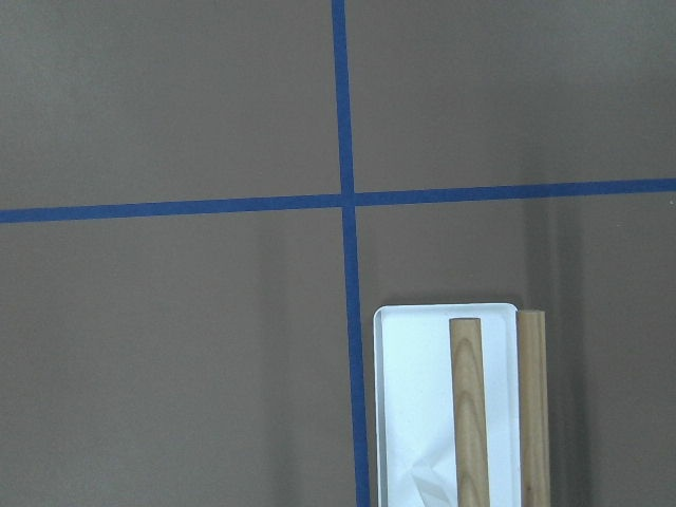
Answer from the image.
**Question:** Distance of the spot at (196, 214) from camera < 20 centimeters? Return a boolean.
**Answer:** false

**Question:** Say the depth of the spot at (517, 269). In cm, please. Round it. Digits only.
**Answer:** 37

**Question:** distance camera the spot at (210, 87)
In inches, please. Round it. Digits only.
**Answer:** 15

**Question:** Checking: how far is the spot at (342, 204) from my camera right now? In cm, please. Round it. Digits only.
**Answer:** 37

